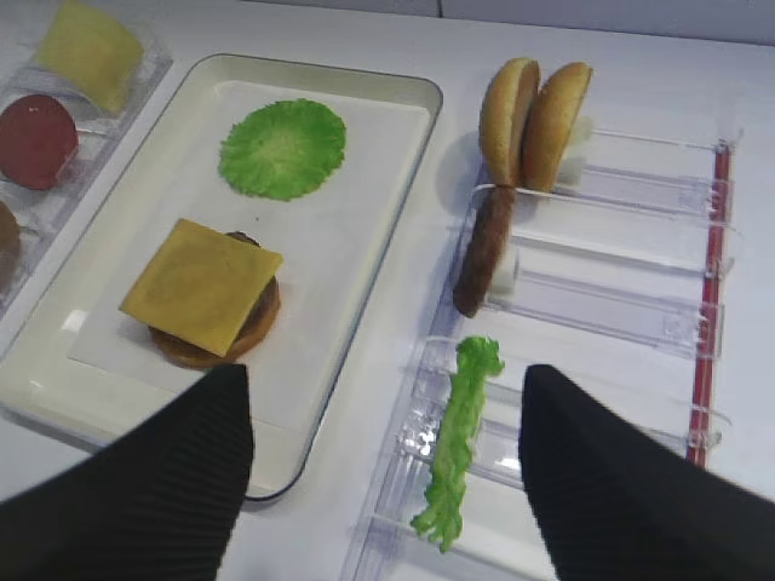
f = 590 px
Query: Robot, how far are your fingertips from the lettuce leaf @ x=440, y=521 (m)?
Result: 0.212
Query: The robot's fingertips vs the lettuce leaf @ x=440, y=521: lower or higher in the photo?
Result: Higher
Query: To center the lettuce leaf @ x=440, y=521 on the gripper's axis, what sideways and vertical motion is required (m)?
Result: 0.027 right / 0.163 down
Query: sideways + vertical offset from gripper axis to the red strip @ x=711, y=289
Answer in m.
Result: 0.222 right / 0.094 down
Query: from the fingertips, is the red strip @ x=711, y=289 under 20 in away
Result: Yes
